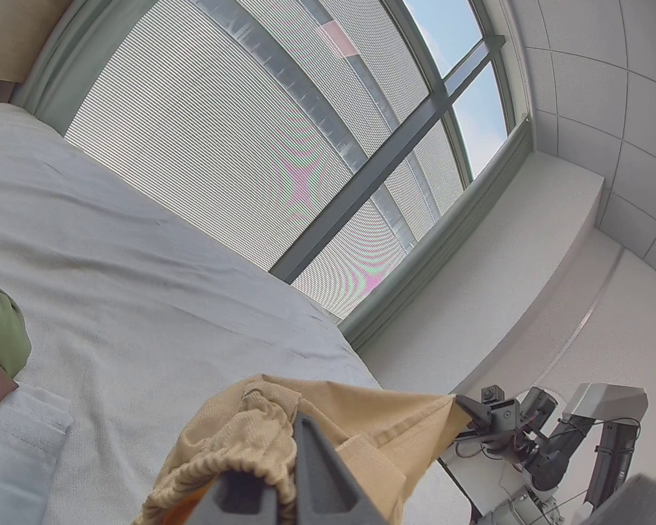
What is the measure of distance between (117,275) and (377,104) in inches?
62.12

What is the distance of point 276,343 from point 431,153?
1703 millimetres

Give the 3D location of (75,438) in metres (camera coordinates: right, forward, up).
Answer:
(-0.248, 0.144, -0.179)

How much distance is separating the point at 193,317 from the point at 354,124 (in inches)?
53.75

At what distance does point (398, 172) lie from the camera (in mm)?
1653

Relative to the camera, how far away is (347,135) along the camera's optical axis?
1.42 m

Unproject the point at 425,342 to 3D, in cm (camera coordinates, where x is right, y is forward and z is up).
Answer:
(81.1, 201.4, -63.3)

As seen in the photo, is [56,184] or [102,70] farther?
[102,70]

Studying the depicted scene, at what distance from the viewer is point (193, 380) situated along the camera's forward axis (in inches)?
14.11

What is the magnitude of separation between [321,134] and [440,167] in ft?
3.49

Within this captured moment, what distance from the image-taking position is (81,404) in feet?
0.58

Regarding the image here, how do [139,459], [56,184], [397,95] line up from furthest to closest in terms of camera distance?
[397,95]
[56,184]
[139,459]

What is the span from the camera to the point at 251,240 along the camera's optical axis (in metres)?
1.40

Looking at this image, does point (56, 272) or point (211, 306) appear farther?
point (211, 306)

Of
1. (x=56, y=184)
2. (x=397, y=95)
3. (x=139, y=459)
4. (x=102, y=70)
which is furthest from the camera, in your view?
(x=397, y=95)

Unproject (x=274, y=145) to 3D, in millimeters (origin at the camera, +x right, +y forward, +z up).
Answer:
(-249, 1204, 588)

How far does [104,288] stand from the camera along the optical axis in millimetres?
334

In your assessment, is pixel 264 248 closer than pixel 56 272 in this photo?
No

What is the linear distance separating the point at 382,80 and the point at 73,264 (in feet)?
5.50

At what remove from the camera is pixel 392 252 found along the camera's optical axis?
2.00 meters

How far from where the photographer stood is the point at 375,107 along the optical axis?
1423mm

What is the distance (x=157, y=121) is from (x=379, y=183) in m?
1.23

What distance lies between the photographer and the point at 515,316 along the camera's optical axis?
1802 mm
